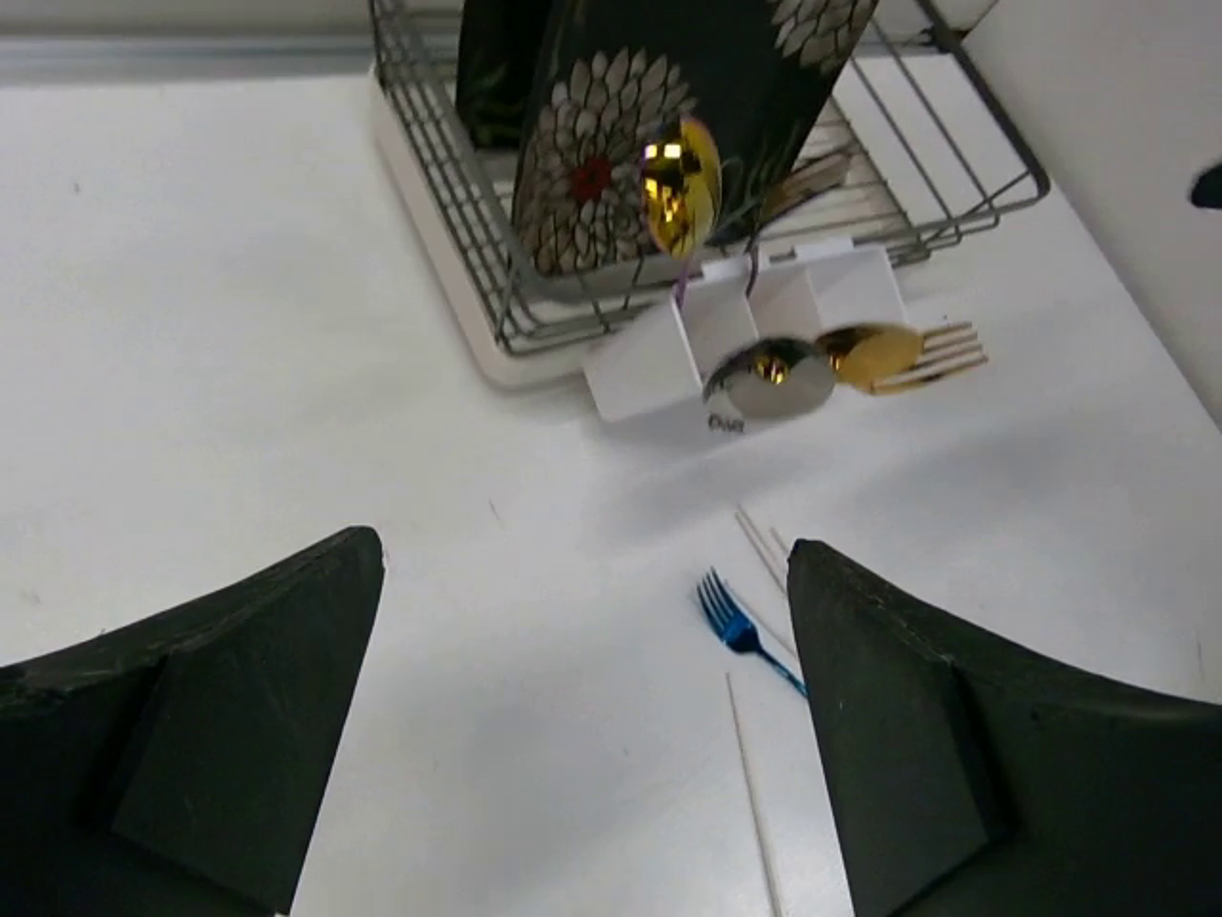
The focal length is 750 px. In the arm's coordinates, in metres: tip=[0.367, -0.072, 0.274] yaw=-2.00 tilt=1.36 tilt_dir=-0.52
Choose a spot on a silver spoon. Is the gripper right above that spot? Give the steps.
Silver spoon: at (770, 375)
Spot straight below the gripper: (408, 715)
Error right in the picture ≈ 0.093 m
Error up in the picture ≈ 0.101 m
Picture right, in the arm's axes = (cos(yaw), sin(yaw)) = (cos(-2.00), sin(-2.00)) = (-0.416, -0.909)
Picture up, in the arm's axes = (-sin(yaw), cos(yaw)) = (0.909, -0.416)
Move = error right × picture right + error up × picture up = 0.093 × (-0.416, -0.909) + 0.101 × (0.909, -0.416) = (0.053, -0.127) m
Target = tip + move = (0.367, -0.072) + (0.053, -0.127) = (0.420, -0.199) m
Length of the move = √(0.053² + (-0.127)²) = 0.138 m
Lined up (within 0.02 m)? 0.138 ≥ 0.02, so no
